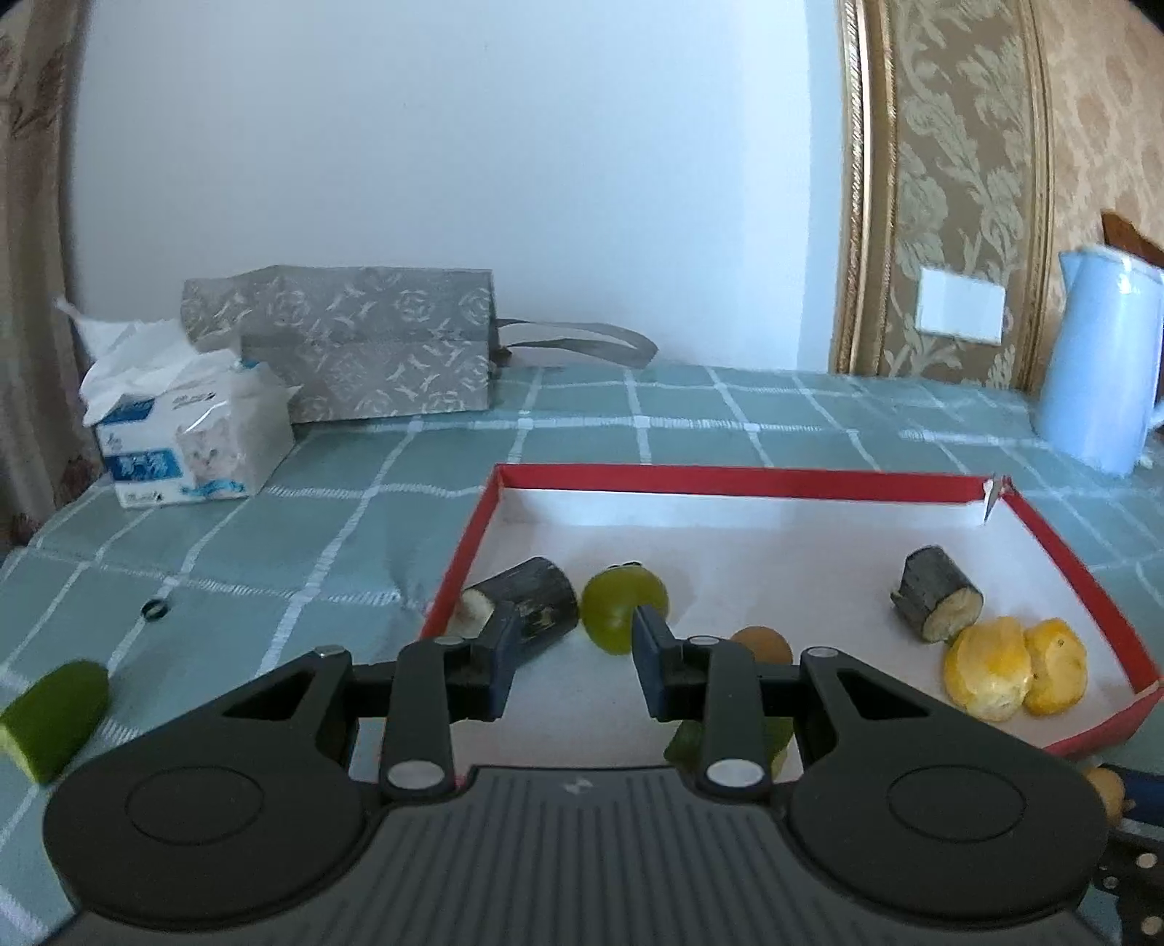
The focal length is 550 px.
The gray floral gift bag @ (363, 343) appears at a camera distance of 42cm.
